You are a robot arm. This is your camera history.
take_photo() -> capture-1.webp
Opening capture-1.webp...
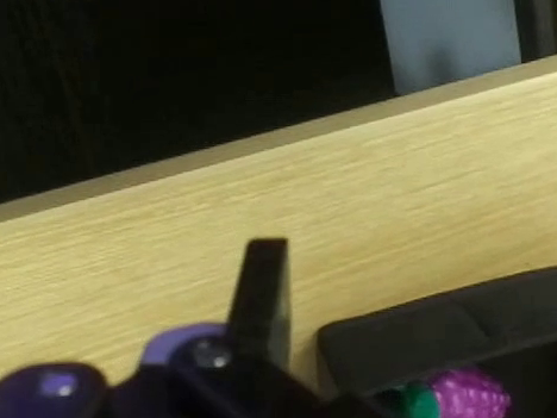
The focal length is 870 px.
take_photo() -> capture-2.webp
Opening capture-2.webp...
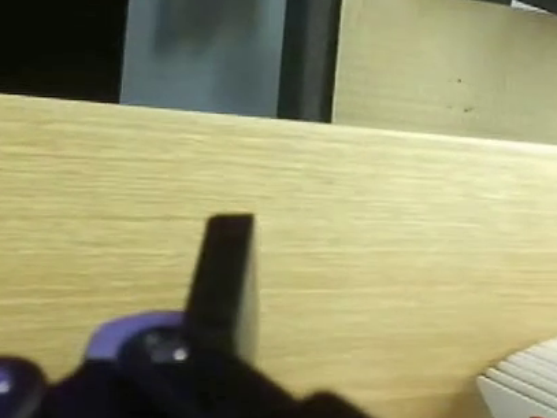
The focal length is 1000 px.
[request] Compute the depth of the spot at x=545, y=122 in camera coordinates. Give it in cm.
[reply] approximately 70.9cm
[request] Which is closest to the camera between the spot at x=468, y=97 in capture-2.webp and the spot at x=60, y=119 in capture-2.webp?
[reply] the spot at x=60, y=119 in capture-2.webp
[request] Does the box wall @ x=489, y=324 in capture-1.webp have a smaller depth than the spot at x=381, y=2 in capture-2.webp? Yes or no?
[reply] yes
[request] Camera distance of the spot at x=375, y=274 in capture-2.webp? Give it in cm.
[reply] approximately 42.6cm
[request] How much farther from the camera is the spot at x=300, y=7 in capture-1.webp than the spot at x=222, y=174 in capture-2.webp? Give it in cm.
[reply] 77.6cm
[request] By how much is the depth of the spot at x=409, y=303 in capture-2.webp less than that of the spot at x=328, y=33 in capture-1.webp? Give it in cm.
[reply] 76.0cm
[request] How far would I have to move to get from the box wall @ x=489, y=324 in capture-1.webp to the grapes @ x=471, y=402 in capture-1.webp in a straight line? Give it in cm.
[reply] approximately 4.2cm
